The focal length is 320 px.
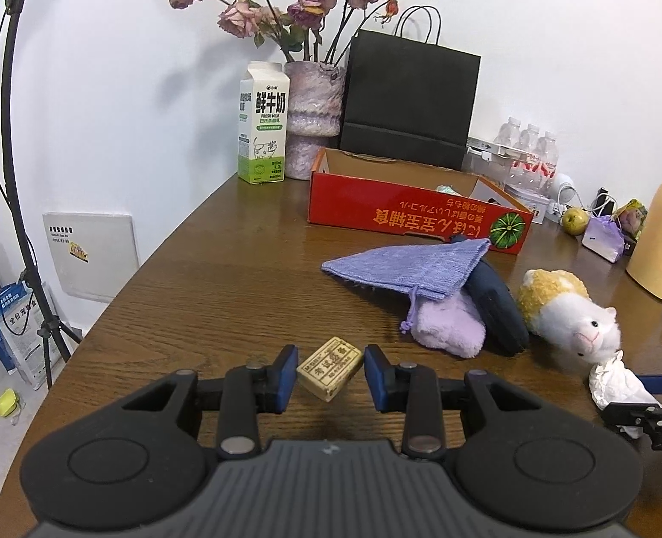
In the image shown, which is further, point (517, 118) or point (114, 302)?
point (517, 118)

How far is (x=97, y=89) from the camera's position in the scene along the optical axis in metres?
0.583

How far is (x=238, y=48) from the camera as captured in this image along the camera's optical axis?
1.891ft

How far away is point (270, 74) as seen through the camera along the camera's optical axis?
0.492 meters

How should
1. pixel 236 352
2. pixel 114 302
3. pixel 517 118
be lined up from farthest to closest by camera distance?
1. pixel 517 118
2. pixel 114 302
3. pixel 236 352

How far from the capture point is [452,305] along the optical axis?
0.766ft

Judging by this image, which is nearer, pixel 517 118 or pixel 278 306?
pixel 278 306

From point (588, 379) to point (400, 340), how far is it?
0.608 feet

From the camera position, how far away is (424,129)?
1.869 feet

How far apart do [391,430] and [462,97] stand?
1.982 ft

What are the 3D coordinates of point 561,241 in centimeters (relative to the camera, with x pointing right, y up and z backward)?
(49.0, 6.1, -54.8)

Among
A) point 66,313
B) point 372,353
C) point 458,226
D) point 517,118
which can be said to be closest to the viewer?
point 372,353

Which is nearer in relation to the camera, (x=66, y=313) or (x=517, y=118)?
(x=517, y=118)

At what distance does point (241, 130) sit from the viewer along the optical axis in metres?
0.548

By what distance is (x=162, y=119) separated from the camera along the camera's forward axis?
0.650 m

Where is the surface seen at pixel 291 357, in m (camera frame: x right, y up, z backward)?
(-0.016, -0.037, -0.129)

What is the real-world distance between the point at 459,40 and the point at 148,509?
84.0cm

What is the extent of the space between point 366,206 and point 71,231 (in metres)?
0.961

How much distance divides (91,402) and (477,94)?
2.798ft

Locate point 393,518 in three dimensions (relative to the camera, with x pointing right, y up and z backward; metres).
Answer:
(0.010, -0.040, -0.039)

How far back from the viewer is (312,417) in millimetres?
175

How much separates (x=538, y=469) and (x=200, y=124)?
2.663 feet

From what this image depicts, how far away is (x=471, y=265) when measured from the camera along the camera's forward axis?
0.243 metres
